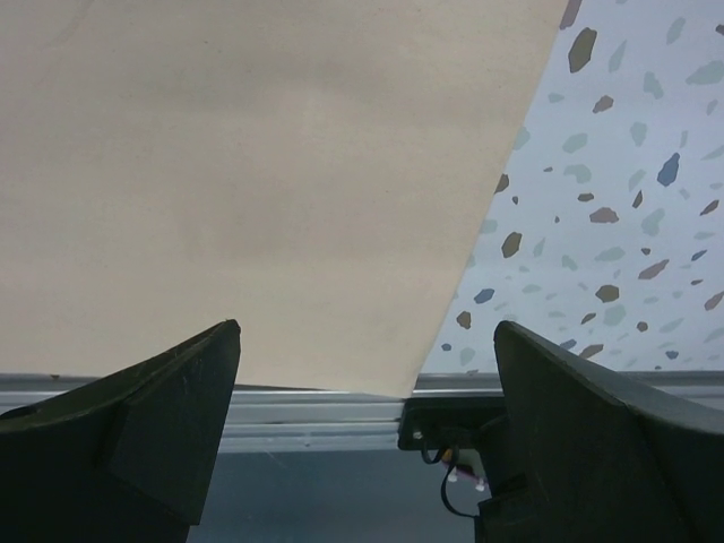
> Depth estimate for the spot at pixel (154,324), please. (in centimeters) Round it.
31 cm
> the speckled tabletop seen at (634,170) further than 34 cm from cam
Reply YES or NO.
NO
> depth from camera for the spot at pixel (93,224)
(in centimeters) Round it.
26 cm
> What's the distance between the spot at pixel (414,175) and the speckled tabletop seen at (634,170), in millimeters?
136 mm
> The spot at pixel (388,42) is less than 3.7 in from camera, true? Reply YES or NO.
NO
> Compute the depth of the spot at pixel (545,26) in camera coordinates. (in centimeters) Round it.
21 cm
